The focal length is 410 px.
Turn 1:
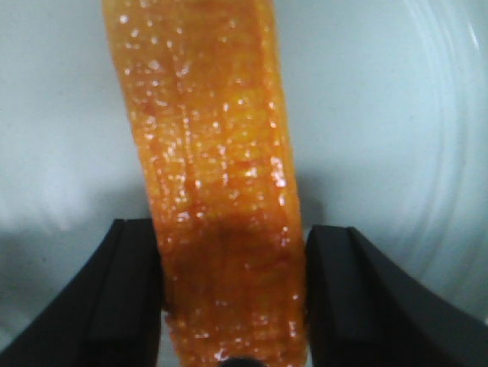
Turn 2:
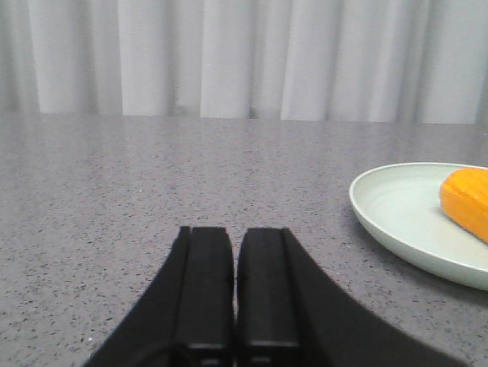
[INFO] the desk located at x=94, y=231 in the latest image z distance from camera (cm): 34.1
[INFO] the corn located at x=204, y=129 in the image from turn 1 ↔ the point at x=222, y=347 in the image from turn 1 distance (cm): 5.4
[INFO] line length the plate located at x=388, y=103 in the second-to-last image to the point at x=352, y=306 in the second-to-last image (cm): 7.8
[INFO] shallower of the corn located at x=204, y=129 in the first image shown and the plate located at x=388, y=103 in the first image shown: corn
